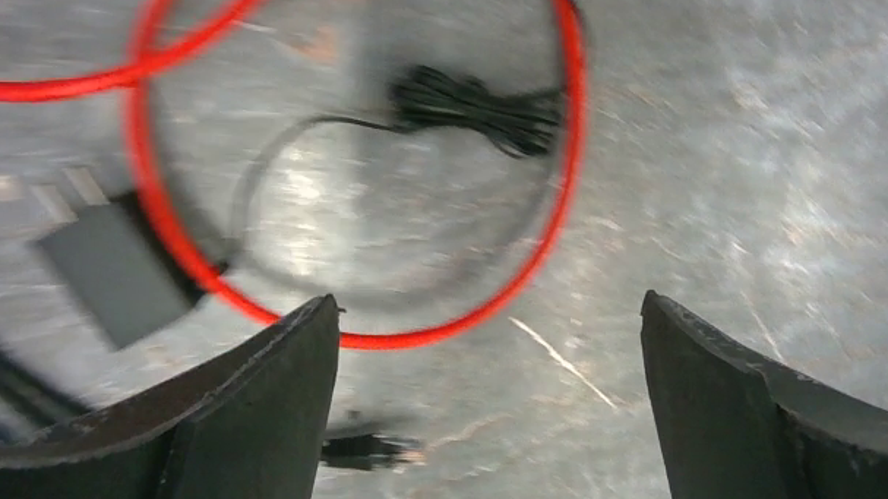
How far forward along the tool axis does the black power adapter at pixel (133, 289) sit relative to the gripper's fingertips? roughly 5.0 centimeters
Relative to the TCP, is the black power adapter at pixel (133, 289) off to the right? Return a boolean. false
